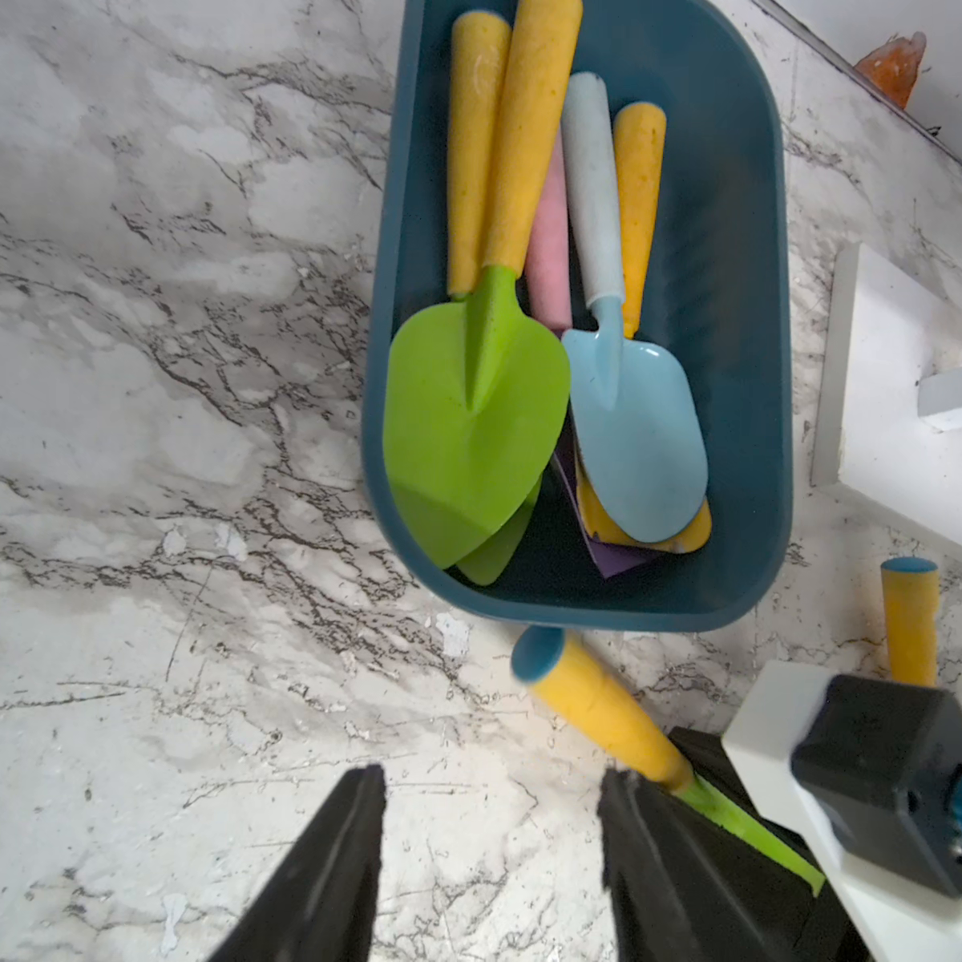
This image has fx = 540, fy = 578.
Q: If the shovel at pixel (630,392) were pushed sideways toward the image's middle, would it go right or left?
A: left
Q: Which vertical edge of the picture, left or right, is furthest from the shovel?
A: left
